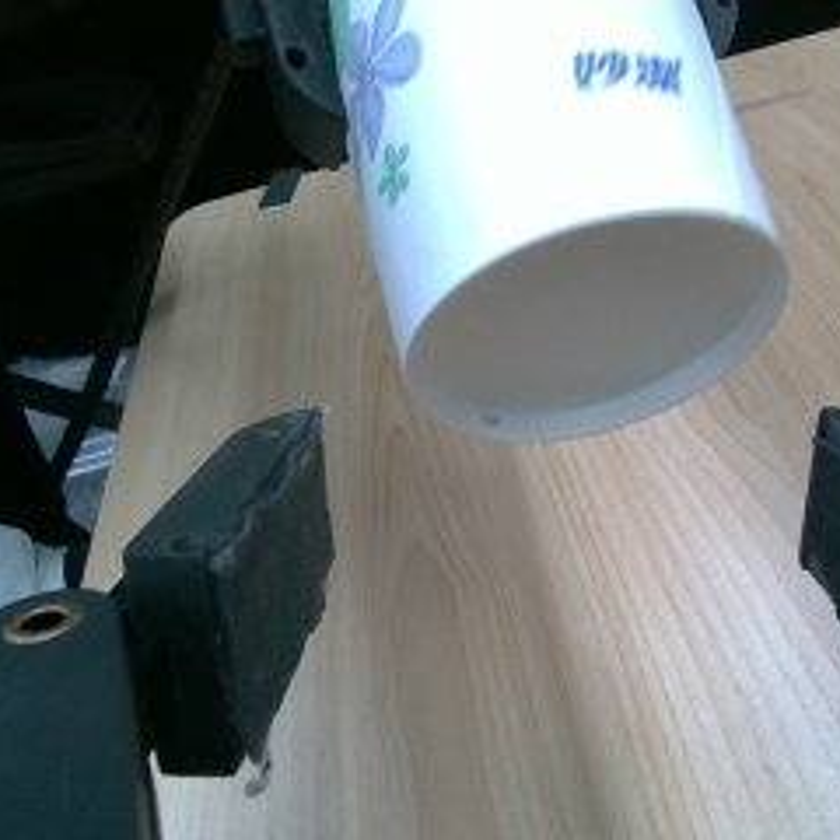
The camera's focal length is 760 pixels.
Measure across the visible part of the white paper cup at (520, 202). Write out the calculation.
Real span ≈ 5.1 cm
Edge pixels: (371, 239), (748, 147)
Apparent span = sqrt((748 - 371)^2 + (239 - 147)^2) = 388 px
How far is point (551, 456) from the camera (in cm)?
28.4
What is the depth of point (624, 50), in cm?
9.4
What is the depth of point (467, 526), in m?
0.268
